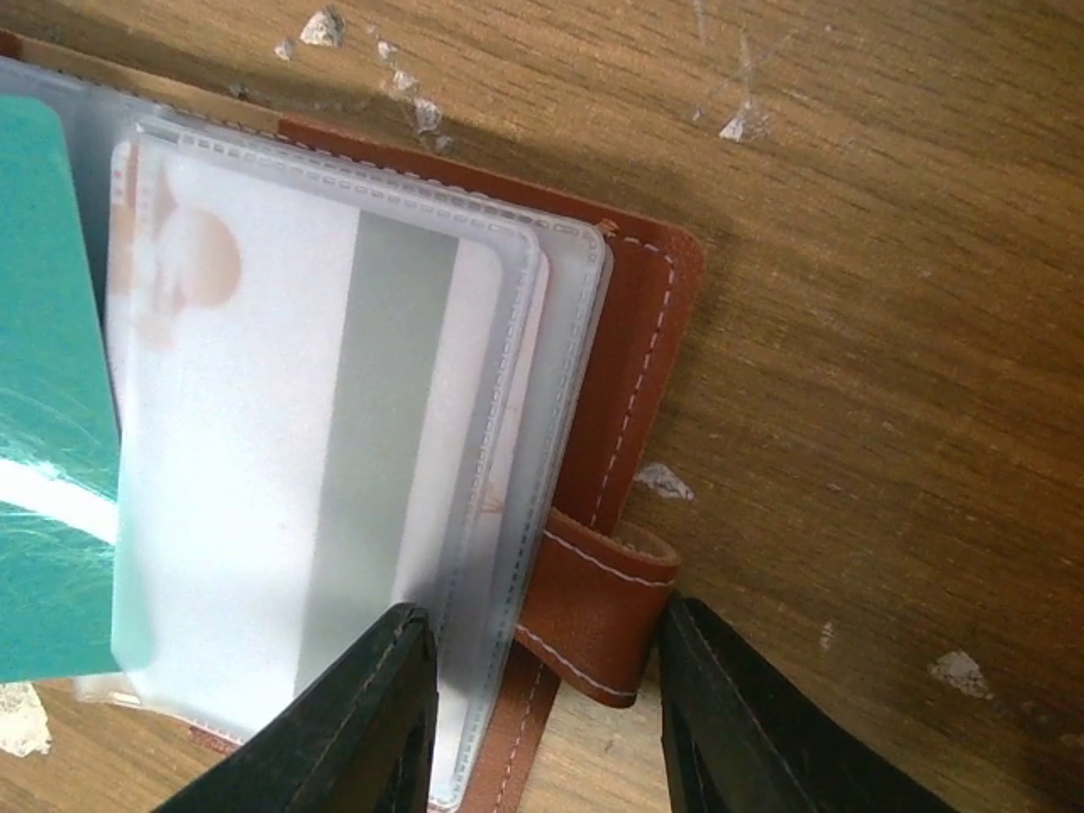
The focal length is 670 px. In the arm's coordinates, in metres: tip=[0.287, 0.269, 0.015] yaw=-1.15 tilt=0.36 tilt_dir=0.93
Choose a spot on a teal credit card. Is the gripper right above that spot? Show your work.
Teal credit card: pixel (58, 415)
Going straight down, the gripper lands at: (547, 637)
Error right in the picture ≈ -0.071 m
Error up in the picture ≈ 0.033 m
Picture right, in the arm's axes = (cos(yaw), sin(yaw)) = (cos(-1.15), sin(-1.15)) = (0.408, -0.913)
Picture up, in the arm's axes = (-sin(yaw), cos(yaw)) = (0.913, 0.408)
Move = error right · picture right + error up · picture up = -0.071 · (0.408, -0.913) + 0.033 · (0.913, 0.408) = (0.001, 0.078) m
Target = tip + move = (0.287, 0.269) + (0.001, 0.078) = (0.288, 0.347) m
Distance to move = √(0.001² + 0.078²) = 0.078 m
Lined up (within 0.02 m)? 0.078 ≥ 0.02, so no
